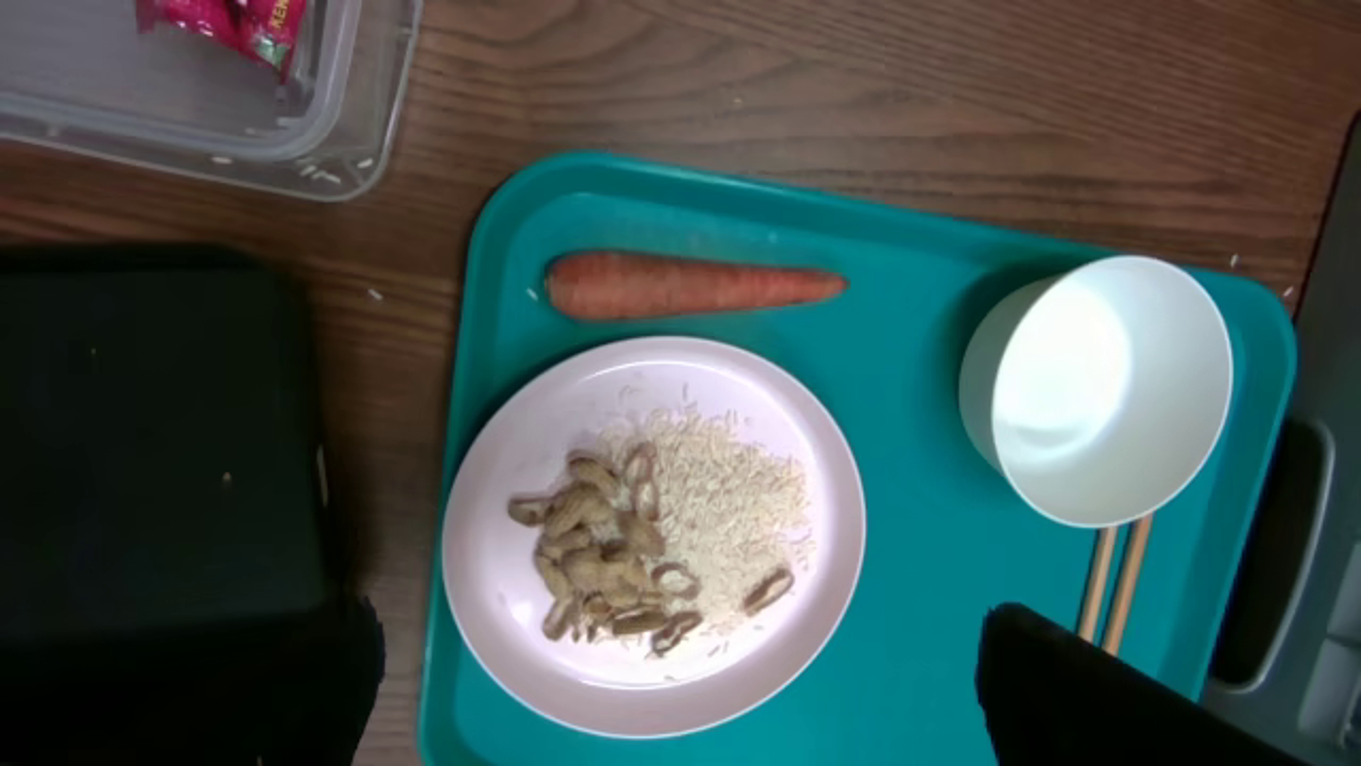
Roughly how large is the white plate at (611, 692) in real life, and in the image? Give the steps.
Physical size: about 18.6 cm
Opposite edges: (503, 687), (803, 387)
Size in pixels = sqrt((803 - 503)^2 + (687 - 387)^2) = 424 px
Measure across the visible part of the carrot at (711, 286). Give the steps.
Physical size: about 12.7 cm
Opposite edges: (547, 286), (845, 286)
Size in pixels = 845 - 547 = 298 px
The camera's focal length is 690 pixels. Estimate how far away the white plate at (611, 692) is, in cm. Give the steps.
Depth = focal length * physical size / size in pixels = 690 * 18.6 / 424 = 30.3 cm
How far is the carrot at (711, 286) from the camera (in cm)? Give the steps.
Depth = focal length * physical size / size in pixels = 690 * 12.7 / 298 = 29.4 cm
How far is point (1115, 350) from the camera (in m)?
0.34
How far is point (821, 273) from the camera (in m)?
0.30
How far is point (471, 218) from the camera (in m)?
0.28
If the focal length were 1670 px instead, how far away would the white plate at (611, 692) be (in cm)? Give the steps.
Depth = focal length * physical size / size in pixels = 1670 * 18.6 / 424 = 73.3 cm
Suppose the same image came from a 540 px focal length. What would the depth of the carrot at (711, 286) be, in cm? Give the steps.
Depth = focal length * physical size / size in pixels = 540 * 12.7 / 298 = 23.0 cm
